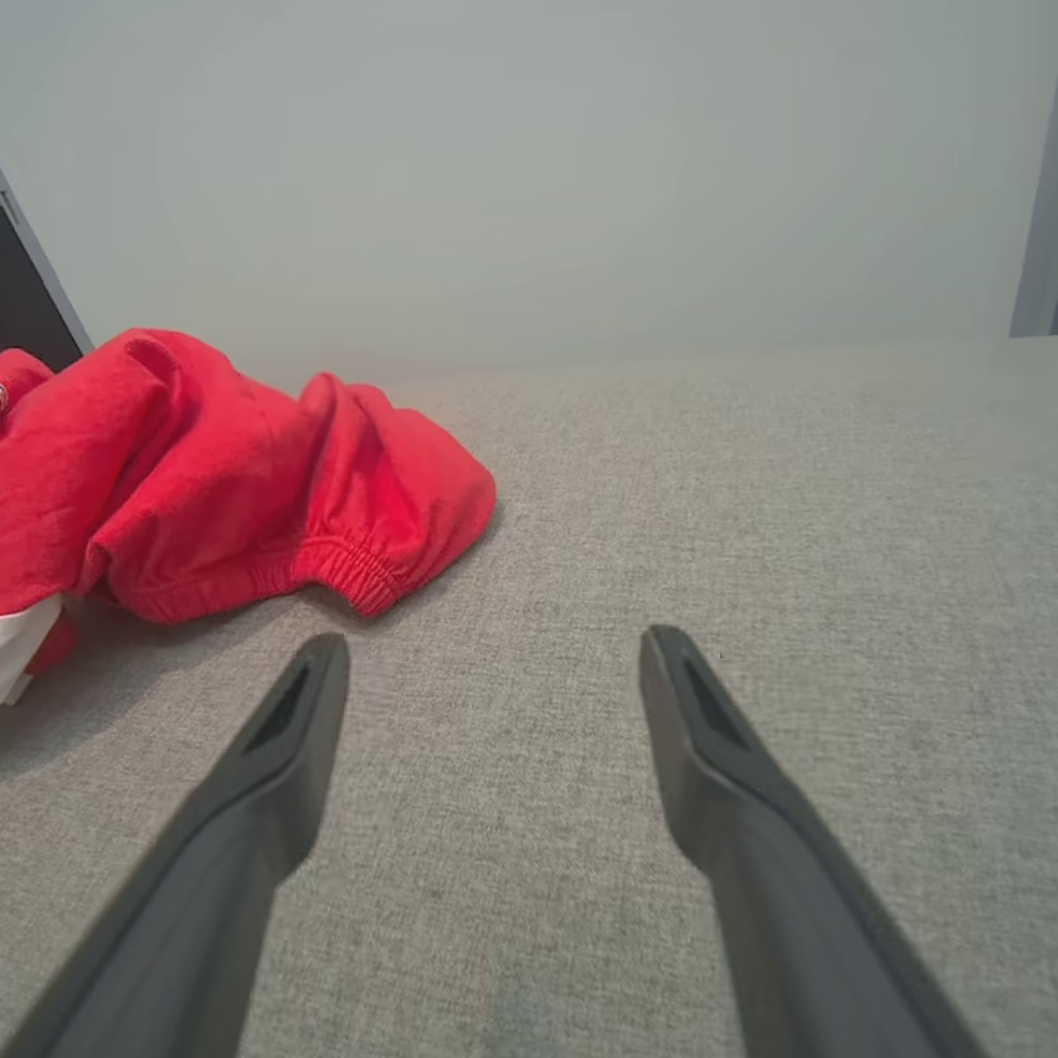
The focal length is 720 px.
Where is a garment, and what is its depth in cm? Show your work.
Pixel: (160, 484)
Endpoints: (112, 339), (192, 619)
Size in the image = sqrt((192 - 112)^2 + (619 - 339)^2) = 291 px
True size ≈ 9.8 cm
Distance from the camera = focal length * true size / size in the image = 720 * 9.8 / 291 = 24.2 cm
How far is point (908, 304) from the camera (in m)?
0.604
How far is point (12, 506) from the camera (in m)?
0.215
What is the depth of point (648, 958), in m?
0.149
